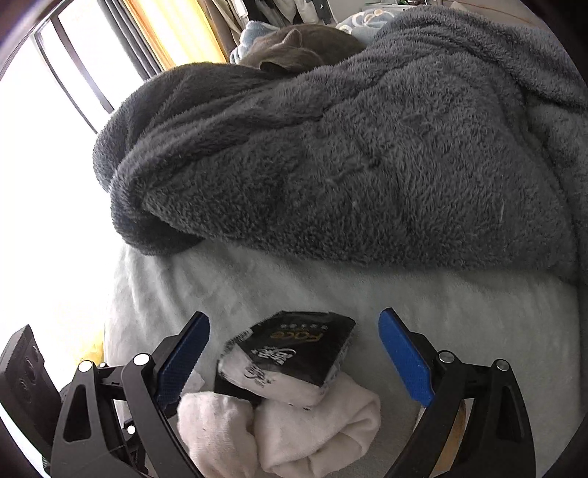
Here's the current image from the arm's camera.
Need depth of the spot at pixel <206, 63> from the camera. About 7.3 inches.
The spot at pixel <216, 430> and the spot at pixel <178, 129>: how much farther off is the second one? About 2.4 inches.
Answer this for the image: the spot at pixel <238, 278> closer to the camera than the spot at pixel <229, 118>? No.
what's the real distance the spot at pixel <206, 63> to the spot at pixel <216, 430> About 13.1 inches.
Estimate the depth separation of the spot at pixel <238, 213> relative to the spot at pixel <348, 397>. About 2.1 inches.
